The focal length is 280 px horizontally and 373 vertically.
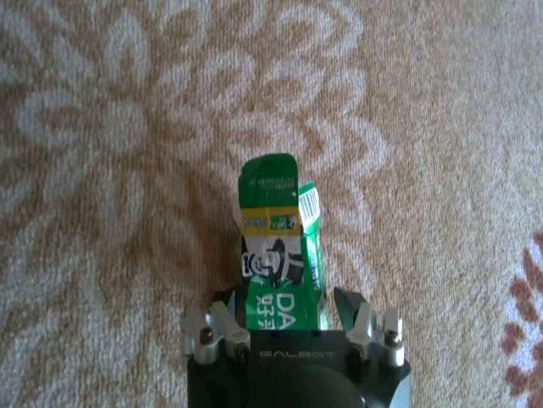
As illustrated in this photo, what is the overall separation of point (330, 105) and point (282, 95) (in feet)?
0.147

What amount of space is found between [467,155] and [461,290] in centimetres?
10.7

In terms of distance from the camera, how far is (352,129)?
25.1 centimetres

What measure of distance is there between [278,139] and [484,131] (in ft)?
0.796

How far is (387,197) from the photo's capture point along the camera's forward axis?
25.4cm

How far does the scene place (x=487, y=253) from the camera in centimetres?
28.7

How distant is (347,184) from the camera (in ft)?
0.797

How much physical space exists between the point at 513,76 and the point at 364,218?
0.255 meters

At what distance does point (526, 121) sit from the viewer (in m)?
0.327

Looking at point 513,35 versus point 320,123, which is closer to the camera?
point 320,123

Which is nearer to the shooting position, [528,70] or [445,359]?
[445,359]

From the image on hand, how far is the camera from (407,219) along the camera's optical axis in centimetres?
25.9

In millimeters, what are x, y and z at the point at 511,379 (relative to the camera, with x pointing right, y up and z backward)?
(244, -132, -281)

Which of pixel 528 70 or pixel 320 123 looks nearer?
pixel 320 123

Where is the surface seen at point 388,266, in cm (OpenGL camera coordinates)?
(10.3, -3.9, -24.7)

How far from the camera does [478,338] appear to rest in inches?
10.74

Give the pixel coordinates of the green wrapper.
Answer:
(278, 256)

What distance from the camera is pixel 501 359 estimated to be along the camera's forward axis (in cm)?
27.9
